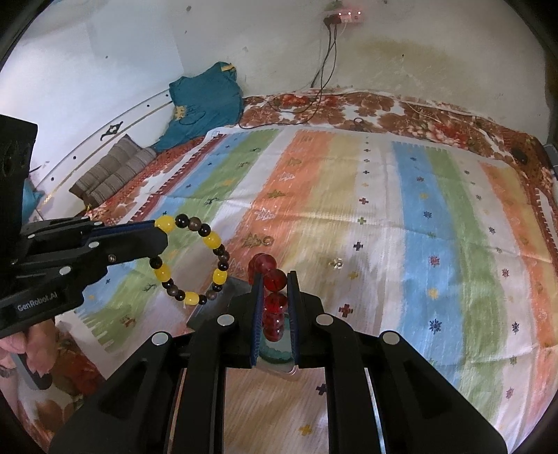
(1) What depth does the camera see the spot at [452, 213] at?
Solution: Approximately 35.2 cm
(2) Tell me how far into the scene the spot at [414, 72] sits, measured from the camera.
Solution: Approximately 59.1 cm
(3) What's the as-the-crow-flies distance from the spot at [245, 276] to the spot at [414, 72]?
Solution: Approximately 101.4 cm
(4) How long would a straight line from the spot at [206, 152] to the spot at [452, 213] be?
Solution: Approximately 77.2 cm
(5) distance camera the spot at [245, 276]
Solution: Approximately 34.6 cm
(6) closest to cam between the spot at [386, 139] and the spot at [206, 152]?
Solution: The spot at [386, 139]
